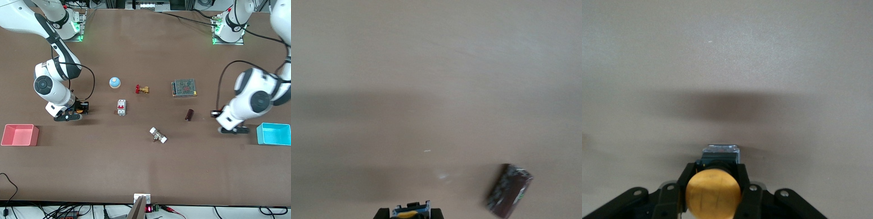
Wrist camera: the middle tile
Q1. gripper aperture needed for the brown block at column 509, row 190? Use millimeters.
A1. Somewhere near 37 mm.

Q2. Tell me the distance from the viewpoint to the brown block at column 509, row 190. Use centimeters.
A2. Its depth is about 25.4 cm.

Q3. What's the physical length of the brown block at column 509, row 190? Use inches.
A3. close to 2.6 in

